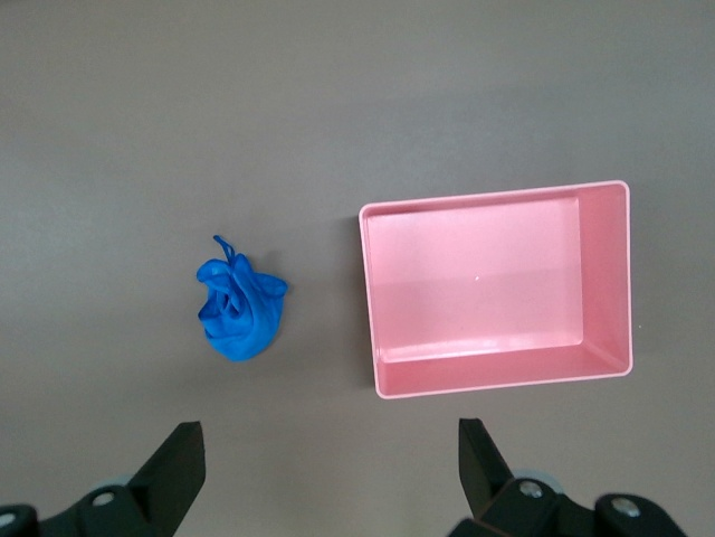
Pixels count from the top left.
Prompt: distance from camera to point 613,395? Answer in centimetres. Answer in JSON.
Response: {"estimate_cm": 63.2}

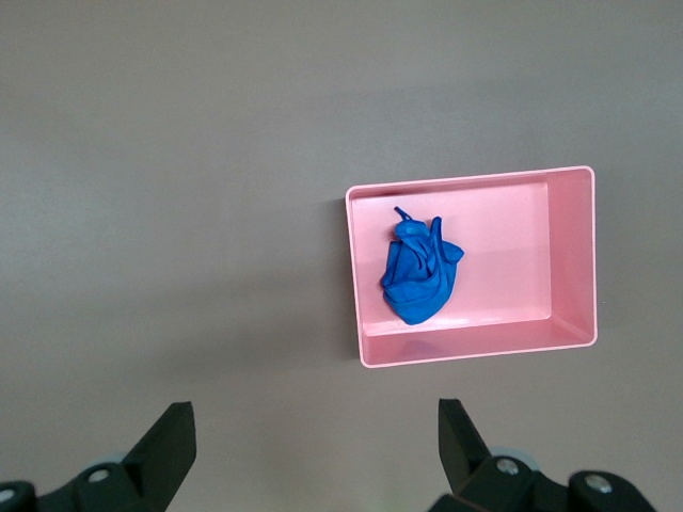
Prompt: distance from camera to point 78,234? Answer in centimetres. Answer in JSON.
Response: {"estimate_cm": 61.5}

